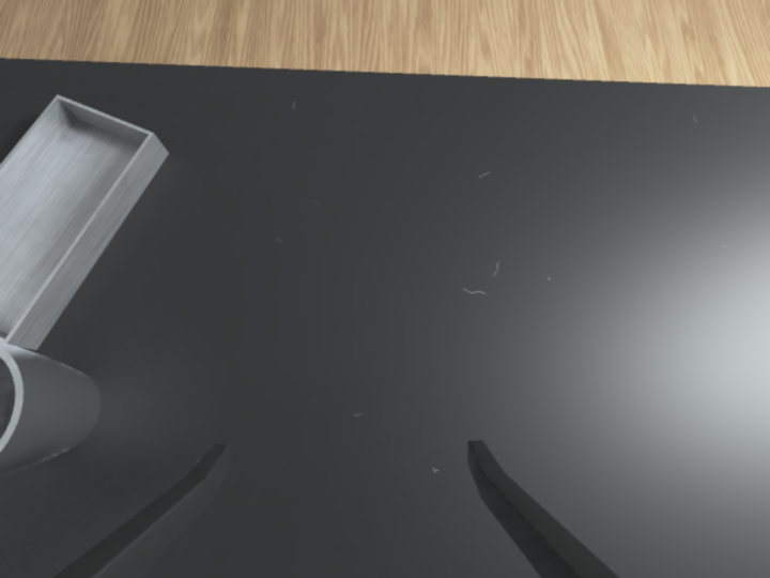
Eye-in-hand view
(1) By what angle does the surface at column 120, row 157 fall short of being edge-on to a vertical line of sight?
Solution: about 90°
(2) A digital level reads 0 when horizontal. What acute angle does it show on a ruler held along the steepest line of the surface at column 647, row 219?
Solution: about 0°
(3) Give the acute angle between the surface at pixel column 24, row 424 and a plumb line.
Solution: about 2°
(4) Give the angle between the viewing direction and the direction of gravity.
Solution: about 17°
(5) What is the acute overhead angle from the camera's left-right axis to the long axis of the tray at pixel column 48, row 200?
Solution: about 68°
